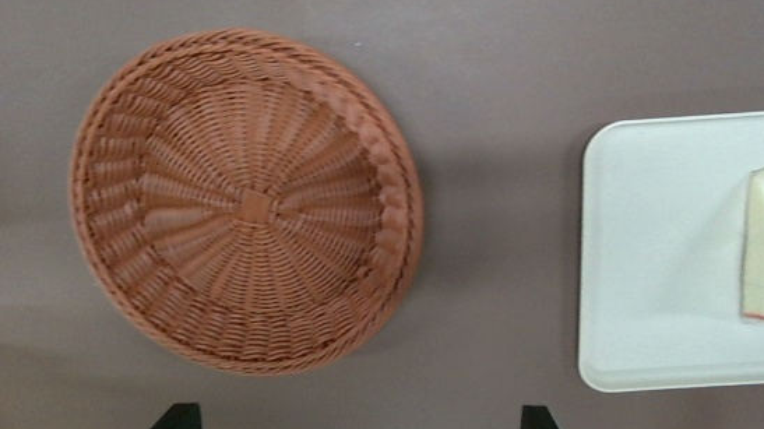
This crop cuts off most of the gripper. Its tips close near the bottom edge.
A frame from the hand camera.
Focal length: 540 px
* **the basket at (246, 200) distance (gripper tips):** 351 mm.
* **remaining end effector advance to the tray at (654, 302):** 345 mm.
* **the tray at (654, 302) lateral offset from the jaws:** Right: 252 mm.
